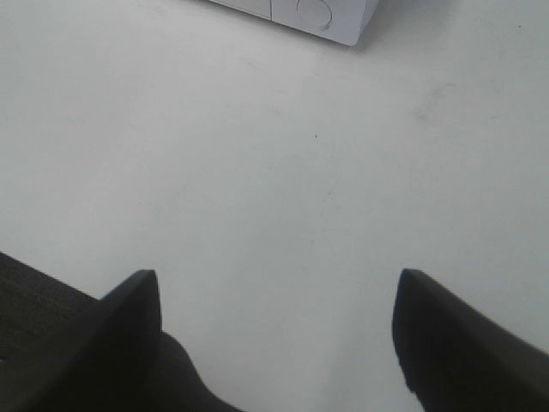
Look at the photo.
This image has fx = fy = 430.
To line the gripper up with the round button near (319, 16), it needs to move 51 millimetres to the right.
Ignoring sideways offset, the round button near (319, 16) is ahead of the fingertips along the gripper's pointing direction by 349 millimetres.
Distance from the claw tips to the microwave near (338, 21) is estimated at 356 millimetres.
